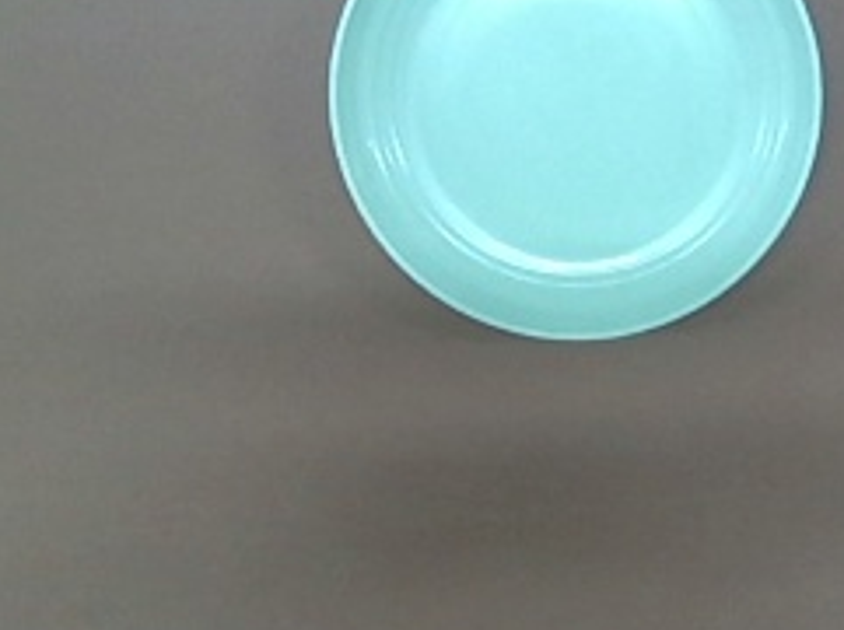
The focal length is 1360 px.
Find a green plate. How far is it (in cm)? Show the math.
Pixel: (576, 68)
Endpoints: (330, 94), (821, 94)
Apparent span = 821 - 330 = 491 px
Physical span ≈ 19.7 cm
Depth = focal length * physical span / apparent span = 1360 * 19.7 / 491 = 54.6 cm
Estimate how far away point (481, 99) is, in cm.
56.4
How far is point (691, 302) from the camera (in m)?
0.556
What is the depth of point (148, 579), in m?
0.599
